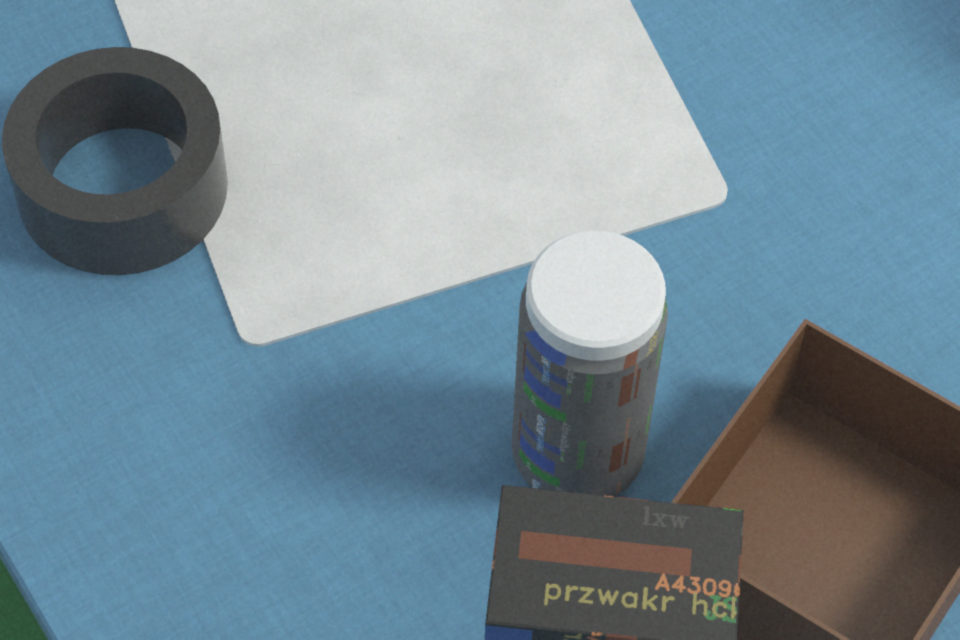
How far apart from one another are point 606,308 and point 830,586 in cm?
19.5

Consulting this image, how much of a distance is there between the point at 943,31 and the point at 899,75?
41mm

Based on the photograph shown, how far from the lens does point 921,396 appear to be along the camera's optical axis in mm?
1042

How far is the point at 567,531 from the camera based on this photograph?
0.870m

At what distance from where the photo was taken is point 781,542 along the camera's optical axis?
3.502 feet

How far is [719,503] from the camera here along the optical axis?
1.078 metres

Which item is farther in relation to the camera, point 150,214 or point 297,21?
point 297,21

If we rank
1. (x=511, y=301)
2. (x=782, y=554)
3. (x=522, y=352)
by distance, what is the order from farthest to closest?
(x=511, y=301) → (x=782, y=554) → (x=522, y=352)

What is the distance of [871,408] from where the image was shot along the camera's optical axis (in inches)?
42.35

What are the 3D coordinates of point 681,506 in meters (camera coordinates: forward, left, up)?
(0.877, -0.079, -0.073)

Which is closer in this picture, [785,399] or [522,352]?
[522,352]

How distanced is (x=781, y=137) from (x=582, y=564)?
1.323 feet

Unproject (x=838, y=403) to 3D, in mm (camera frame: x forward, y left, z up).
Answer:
(1090, -174, -41)

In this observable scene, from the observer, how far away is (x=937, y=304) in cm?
114.3

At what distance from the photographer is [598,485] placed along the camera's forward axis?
1058 millimetres

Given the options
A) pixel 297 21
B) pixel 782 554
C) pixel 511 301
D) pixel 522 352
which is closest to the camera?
pixel 522 352

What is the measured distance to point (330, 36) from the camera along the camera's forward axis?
1.224 m

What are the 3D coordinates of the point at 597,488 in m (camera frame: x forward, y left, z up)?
(1.060, -0.056, -0.080)

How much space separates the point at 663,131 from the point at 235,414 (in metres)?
0.278

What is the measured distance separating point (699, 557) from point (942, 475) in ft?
0.844

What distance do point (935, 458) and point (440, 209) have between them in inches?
11.17

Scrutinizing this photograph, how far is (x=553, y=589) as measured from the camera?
0.857 metres

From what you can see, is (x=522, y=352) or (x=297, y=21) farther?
(x=297, y=21)
